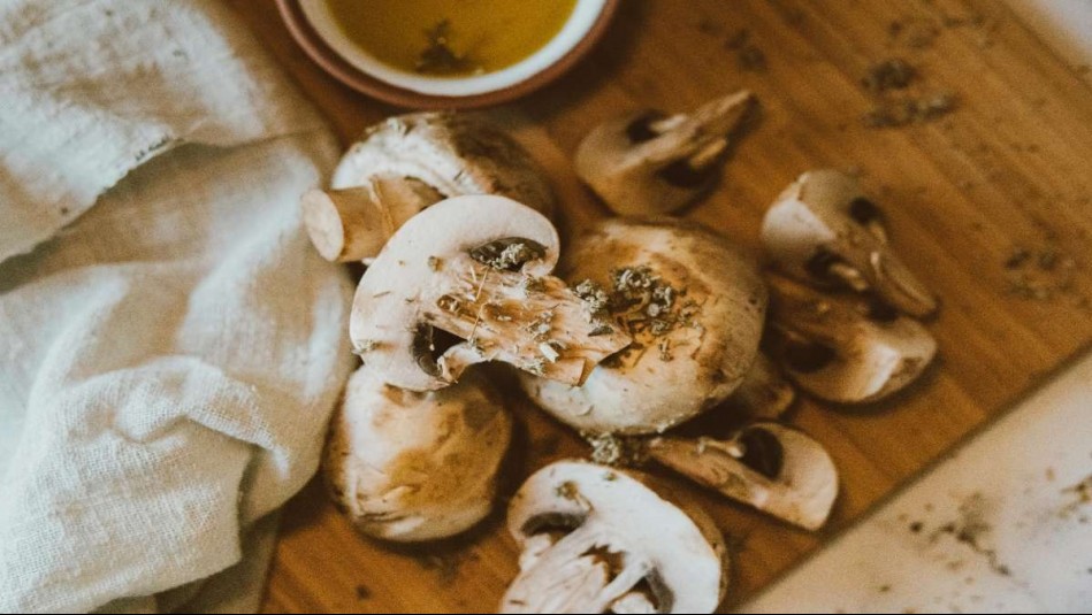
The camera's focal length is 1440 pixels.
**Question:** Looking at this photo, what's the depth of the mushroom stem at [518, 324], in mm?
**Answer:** 290 millimetres

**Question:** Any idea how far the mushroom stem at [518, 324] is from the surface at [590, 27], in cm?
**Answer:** 7.5 centimetres

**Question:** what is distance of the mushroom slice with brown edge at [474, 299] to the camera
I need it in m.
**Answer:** 0.290 metres

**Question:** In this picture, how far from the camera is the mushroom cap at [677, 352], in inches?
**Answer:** 11.6 inches

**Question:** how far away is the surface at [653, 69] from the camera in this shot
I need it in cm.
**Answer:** 34.2 centimetres

